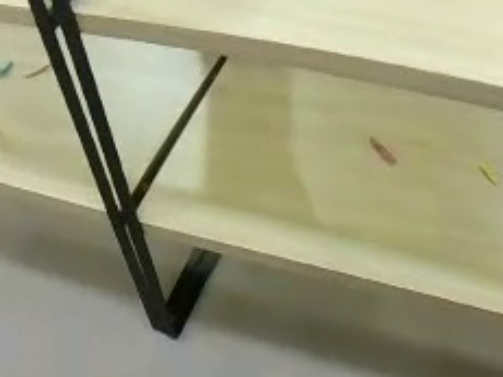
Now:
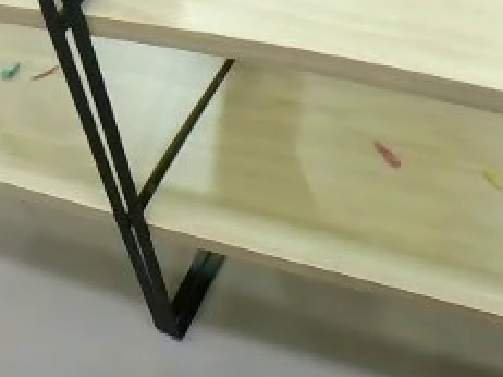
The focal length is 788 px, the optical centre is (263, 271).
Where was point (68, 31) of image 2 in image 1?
[58, 29]
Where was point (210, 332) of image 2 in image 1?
[206, 330]
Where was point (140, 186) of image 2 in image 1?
[133, 184]
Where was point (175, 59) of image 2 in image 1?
[167, 57]
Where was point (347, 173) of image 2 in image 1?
[342, 169]
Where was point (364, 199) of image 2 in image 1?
[359, 196]
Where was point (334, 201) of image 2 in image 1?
[328, 198]
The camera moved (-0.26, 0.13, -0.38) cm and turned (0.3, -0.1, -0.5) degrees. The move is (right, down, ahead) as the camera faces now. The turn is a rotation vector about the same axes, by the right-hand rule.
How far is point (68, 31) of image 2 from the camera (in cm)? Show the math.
Same point in image 1: (58, 29)
Lens distortion: too large to triangulate
Depth ≈ 42.7 cm
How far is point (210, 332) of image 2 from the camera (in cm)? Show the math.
Same point in image 1: (206, 330)
Lens distortion: small
Corrected for the turn = (206, 330) rotated by (-0.3, 0.1, 0.5) degrees = (207, 334)
Shift in x = 207 − 210 = -3 px, too small to triangulate
Depth ≈ 67.8 cm
